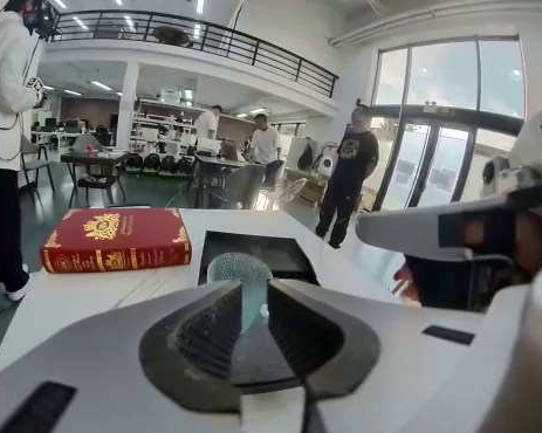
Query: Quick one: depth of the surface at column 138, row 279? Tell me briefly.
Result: About 0.25 meters.
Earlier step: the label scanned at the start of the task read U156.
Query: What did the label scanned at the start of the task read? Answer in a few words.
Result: U156
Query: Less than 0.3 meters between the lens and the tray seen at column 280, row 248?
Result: no
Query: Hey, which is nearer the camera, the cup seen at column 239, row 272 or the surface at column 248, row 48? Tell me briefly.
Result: the cup seen at column 239, row 272
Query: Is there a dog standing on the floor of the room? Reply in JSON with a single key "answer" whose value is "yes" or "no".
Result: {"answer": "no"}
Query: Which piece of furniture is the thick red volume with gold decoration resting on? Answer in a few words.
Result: a white table
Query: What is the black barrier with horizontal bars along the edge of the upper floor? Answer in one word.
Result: railing
